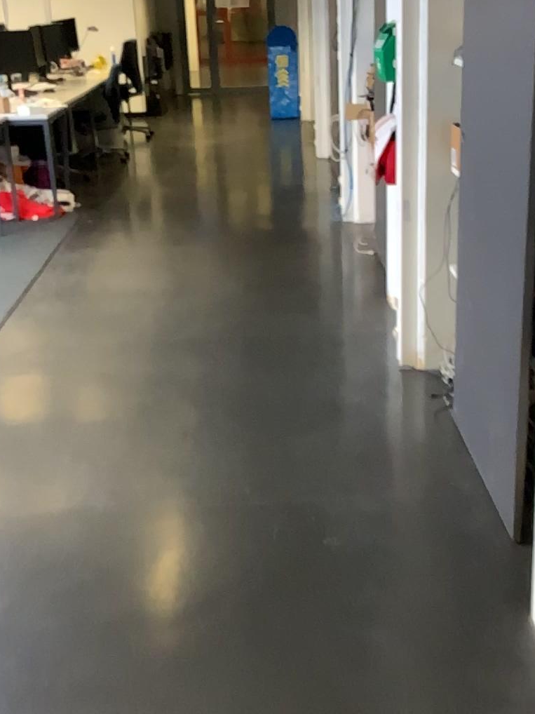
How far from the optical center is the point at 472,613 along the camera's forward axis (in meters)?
2.89

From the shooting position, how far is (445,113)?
4.36m

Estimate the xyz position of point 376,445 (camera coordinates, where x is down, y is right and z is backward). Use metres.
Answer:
(0.31, 0.39, -3.99)

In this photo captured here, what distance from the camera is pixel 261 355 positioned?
499cm

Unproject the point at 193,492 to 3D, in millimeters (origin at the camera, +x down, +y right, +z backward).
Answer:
(443, -243, -3671)

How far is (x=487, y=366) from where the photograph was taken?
338 cm

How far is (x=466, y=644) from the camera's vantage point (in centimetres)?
275

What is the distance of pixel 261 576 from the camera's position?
313 cm

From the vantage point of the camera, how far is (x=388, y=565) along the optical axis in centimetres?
315

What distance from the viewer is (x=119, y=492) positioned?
3695 mm

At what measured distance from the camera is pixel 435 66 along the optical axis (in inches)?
172

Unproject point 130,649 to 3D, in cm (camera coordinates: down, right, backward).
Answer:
(74, -35, -281)
